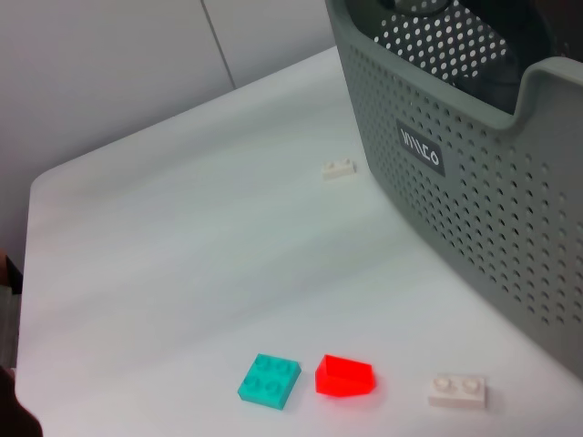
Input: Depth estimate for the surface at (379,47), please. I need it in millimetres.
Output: 342
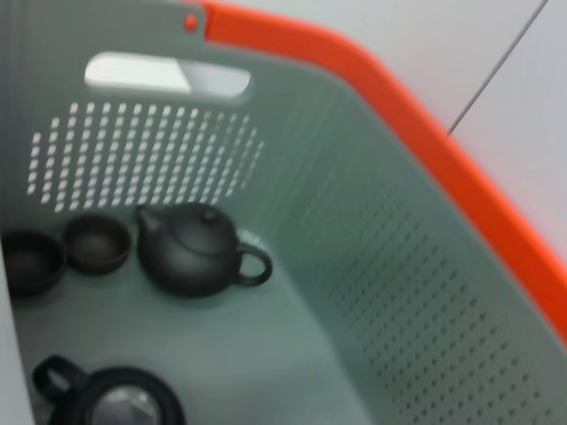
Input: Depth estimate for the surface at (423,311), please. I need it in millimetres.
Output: 353
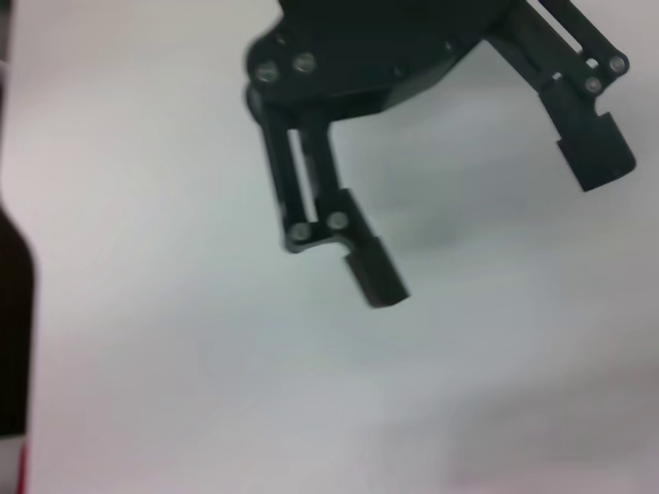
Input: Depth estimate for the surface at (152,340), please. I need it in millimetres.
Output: 263
